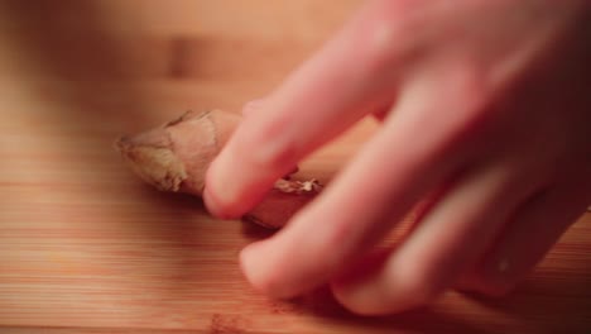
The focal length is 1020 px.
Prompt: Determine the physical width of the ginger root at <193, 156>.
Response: About 2.2 centimeters.

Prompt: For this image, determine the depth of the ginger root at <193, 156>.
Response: Depth: 25.9 centimeters.

